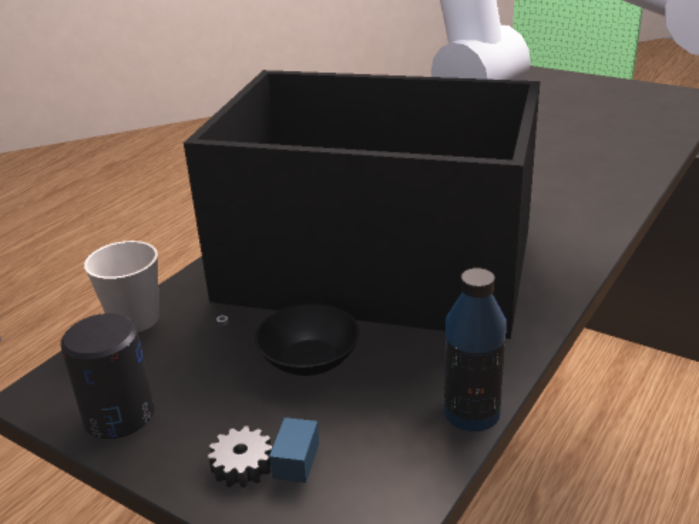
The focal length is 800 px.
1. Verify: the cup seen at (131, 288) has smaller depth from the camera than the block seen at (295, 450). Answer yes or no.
no
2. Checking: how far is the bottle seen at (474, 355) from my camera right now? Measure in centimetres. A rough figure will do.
75 cm
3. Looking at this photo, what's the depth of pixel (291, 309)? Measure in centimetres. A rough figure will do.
94 cm
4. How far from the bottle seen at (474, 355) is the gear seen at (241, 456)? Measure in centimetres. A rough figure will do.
24 cm
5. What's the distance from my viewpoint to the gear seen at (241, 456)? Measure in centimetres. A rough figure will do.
76 cm
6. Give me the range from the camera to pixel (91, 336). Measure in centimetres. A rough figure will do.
78 cm
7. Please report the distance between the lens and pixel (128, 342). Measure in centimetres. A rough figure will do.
78 cm
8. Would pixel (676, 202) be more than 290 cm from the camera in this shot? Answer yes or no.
no
